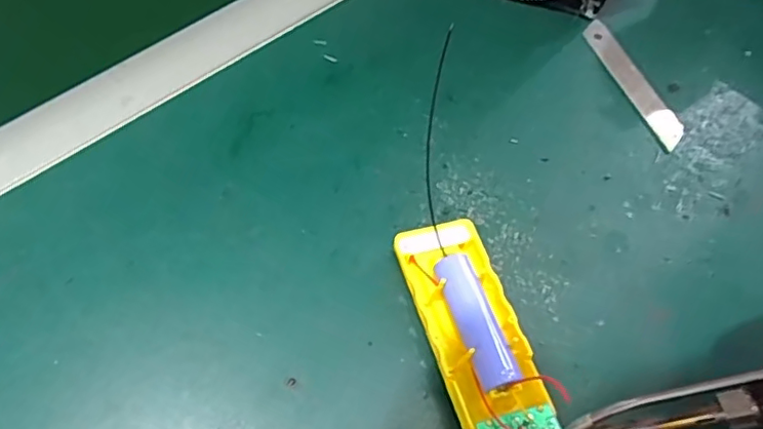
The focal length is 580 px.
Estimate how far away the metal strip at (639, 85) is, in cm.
37.2
